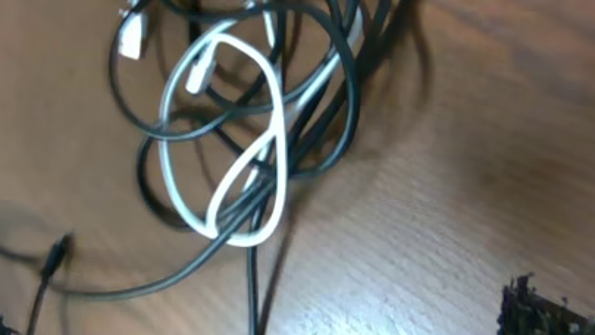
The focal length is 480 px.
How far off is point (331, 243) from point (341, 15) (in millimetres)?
103

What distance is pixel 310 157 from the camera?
22.1 cm

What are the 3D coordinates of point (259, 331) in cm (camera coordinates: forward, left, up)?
(22.1, 1.8, -7.7)

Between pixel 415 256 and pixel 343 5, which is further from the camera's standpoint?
pixel 343 5

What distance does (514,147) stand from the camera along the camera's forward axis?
0.605 ft

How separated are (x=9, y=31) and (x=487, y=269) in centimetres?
37.1

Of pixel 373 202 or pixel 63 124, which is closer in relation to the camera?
pixel 373 202

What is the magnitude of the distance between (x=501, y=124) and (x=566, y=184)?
30 millimetres

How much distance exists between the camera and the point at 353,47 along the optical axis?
21.8 centimetres

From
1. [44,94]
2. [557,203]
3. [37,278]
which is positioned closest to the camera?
[557,203]

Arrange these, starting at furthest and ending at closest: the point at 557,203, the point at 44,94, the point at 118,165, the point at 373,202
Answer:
the point at 44,94 > the point at 118,165 > the point at 373,202 > the point at 557,203

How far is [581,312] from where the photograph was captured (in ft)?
0.55

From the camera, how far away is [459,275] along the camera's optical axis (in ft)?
0.61

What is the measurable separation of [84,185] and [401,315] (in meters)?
0.21

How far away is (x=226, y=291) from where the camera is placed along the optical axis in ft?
0.76

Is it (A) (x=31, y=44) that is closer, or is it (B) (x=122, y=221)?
(B) (x=122, y=221)

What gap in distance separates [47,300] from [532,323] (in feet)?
0.97

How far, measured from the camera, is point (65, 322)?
0.930 feet

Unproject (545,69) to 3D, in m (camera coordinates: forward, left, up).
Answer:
(0.184, -0.089, 0.035)

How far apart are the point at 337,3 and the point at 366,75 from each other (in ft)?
0.12

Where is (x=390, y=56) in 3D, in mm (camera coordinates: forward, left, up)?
(211, -39, 47)

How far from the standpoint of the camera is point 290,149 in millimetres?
214

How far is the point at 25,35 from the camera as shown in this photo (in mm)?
342
